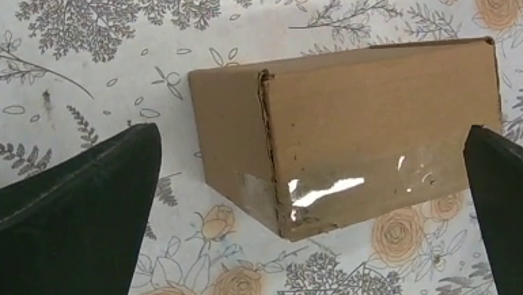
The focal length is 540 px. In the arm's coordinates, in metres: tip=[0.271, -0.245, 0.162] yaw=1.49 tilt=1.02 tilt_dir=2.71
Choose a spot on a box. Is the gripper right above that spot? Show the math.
Box: at (321, 144)
Going straight down, the gripper lands at: (248, 131)
Error right in the image ≈ 0.022 m
Error up in the image ≈ -0.005 m
Image right, in the arm's axes = (cos(yaw), sin(yaw)) = (cos(1.49), sin(1.49)) = (0.081, 0.997)
Image up, in the arm's axes = (-sin(yaw), cos(yaw)) = (-0.997, 0.081)
Move = error right × image right + error up × image up = 0.022 × (0.081, 0.997) + (-0.005) × (-0.997, 0.081) = (0.007, 0.022) m
New position = tip + move = (0.271, -0.245) + (0.007, 0.022) = (0.278, -0.223) m
Length of the move = √(0.007² + 0.022²) = 0.023 m
Lined up (within 0.02 m)? 0.023 ≥ 0.02, so no
